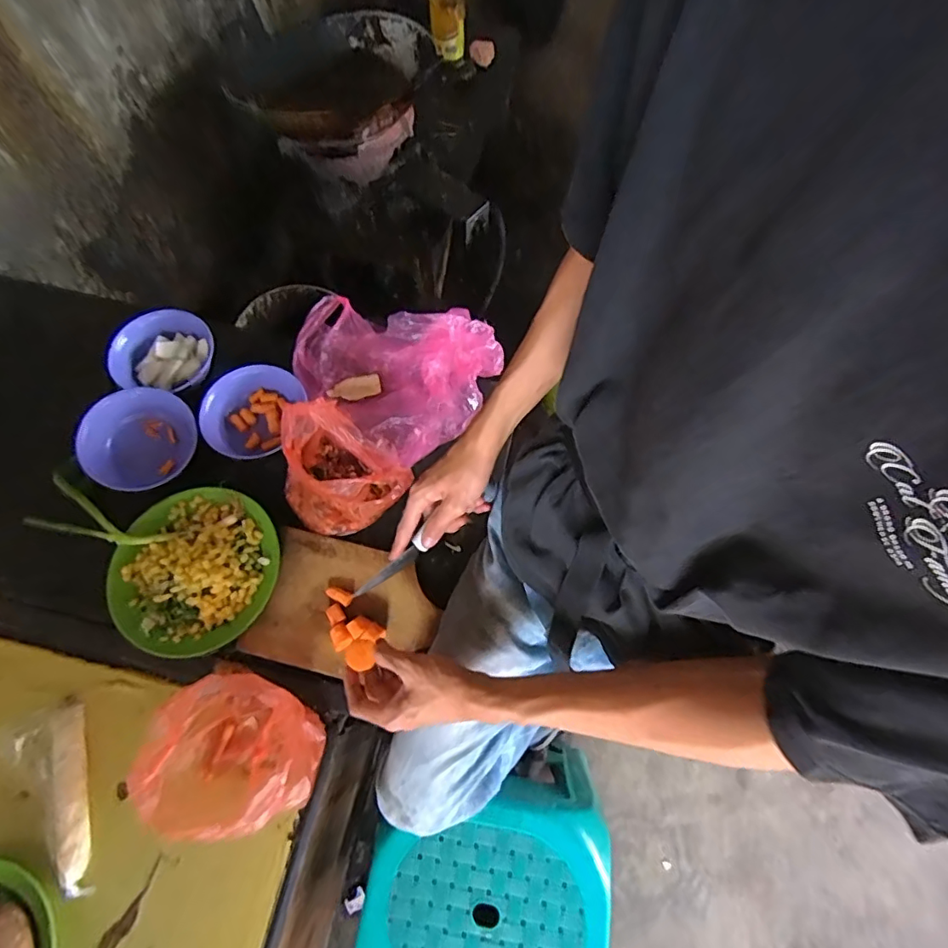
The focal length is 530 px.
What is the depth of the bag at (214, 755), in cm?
58.6
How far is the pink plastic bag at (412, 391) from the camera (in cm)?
77.7
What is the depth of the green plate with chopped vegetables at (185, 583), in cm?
68.2
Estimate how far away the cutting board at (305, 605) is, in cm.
68.4
